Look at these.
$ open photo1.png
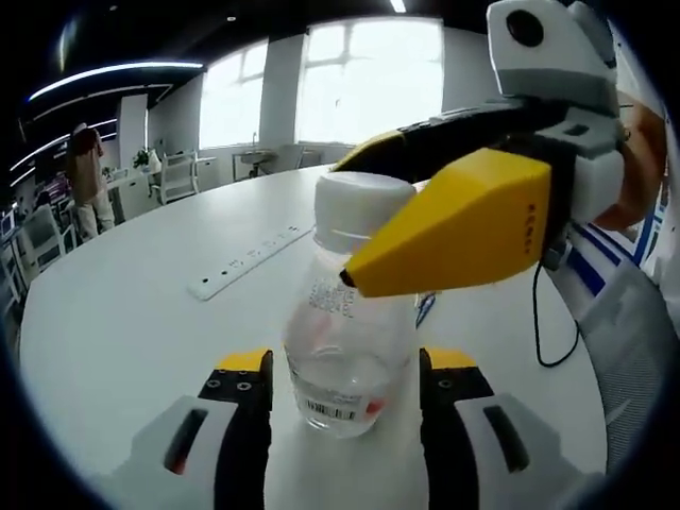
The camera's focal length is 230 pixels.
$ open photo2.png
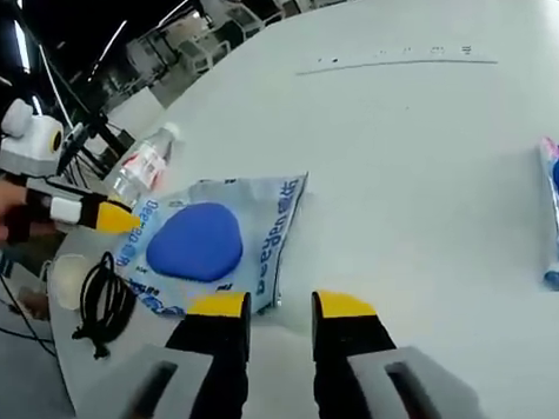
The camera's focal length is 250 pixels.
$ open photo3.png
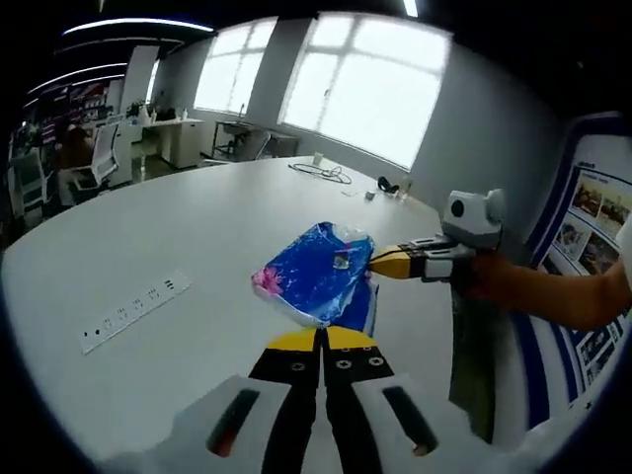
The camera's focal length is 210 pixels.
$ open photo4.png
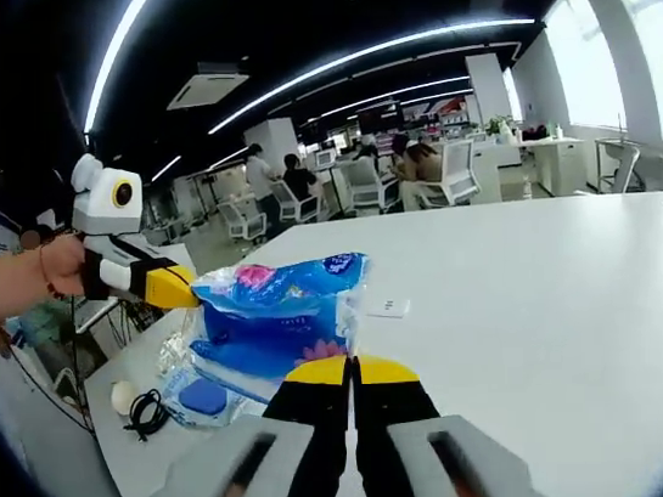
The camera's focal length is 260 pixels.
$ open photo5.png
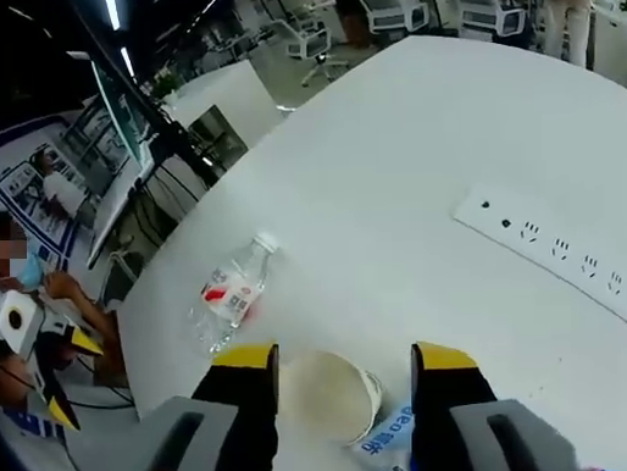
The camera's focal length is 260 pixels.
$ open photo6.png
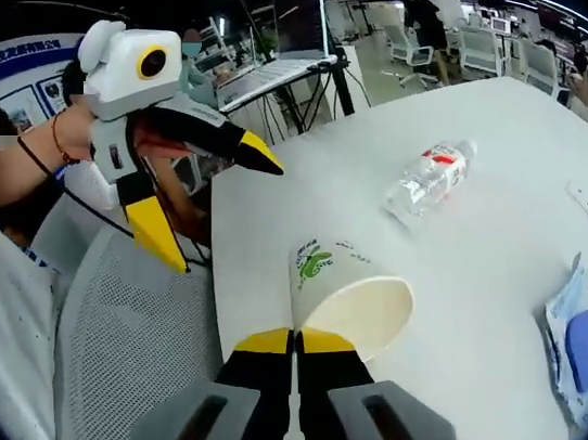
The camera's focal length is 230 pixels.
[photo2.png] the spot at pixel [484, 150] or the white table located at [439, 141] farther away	white table located at [439, 141]
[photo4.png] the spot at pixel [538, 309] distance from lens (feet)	1.0
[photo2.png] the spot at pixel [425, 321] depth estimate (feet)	0.3
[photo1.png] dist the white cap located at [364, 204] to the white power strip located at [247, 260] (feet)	1.1
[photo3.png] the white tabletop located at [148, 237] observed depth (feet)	1.3
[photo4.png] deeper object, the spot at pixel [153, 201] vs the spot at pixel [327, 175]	spot at pixel [153, 201]
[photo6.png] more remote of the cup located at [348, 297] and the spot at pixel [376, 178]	spot at pixel [376, 178]
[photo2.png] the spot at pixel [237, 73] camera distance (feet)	1.7
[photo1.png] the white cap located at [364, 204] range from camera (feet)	0.2
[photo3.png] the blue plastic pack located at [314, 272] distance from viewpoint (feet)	0.5
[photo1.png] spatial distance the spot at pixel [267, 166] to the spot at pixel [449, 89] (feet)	7.9
